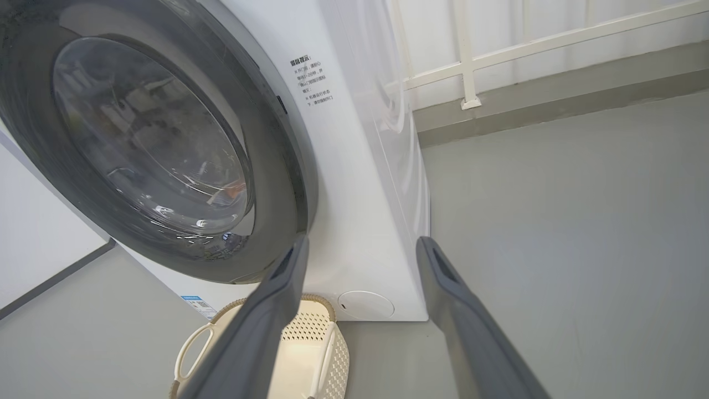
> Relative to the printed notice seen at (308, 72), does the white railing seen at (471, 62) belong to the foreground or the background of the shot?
The background
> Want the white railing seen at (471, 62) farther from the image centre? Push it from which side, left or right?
Left
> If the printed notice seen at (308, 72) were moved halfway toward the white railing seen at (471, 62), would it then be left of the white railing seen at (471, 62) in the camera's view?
Yes
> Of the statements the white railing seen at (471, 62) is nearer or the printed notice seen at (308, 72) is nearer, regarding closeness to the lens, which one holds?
The printed notice is nearer
